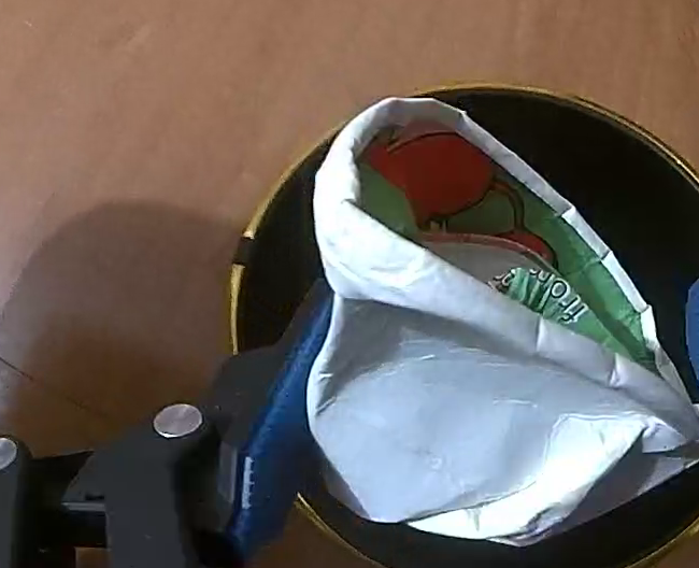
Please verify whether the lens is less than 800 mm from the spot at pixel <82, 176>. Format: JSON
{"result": true}

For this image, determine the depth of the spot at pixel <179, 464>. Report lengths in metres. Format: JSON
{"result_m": 0.078}

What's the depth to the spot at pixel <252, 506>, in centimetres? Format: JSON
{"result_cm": 7.8}

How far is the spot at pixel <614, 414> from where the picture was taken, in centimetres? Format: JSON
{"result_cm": 8.6}

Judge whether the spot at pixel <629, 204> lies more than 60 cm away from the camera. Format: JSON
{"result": false}

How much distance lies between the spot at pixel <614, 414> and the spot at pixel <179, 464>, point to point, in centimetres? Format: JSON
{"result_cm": 5.8}

